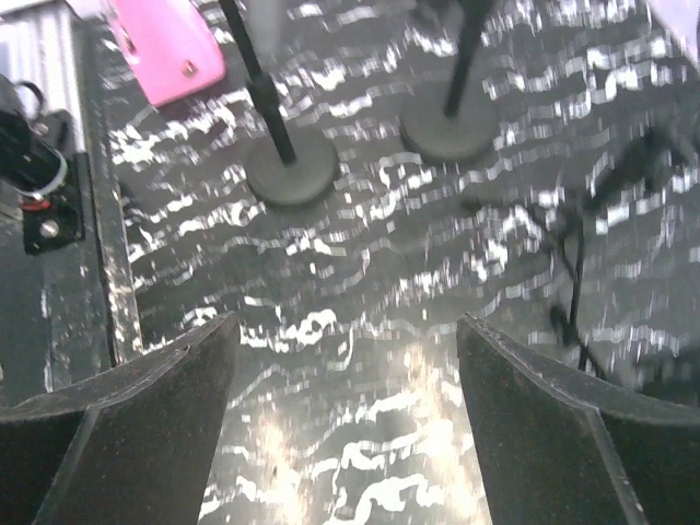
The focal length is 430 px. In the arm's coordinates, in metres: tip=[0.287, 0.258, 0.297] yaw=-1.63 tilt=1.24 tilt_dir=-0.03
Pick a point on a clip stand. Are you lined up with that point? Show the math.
Clip stand: pixel (292, 164)
Where the gripper would land if lowered straight down: (372, 394)
Offset right in the picture ≈ -0.088 m
Offset up in the picture ≈ 0.256 m
Picture right, in the arm's axes = (cos(yaw), sin(yaw)) = (cos(-1.63), sin(-1.63)) = (-0.059, -0.998)
Picture up, in the arm's axes = (-sin(yaw), cos(yaw)) = (0.998, -0.059)
Move = offset right × picture right + offset up × picture up = -0.088 × (-0.059, -0.998) + 0.256 × (0.998, -0.059) = (0.261, 0.073) m
Target = tip + move = (0.287, 0.258) + (0.261, 0.073) = (0.548, 0.331) m
Distance to move = √(0.261² + 0.073²) = 0.271 m
Lined up (within 0.02 m)? 0.271 ≥ 0.02, so no
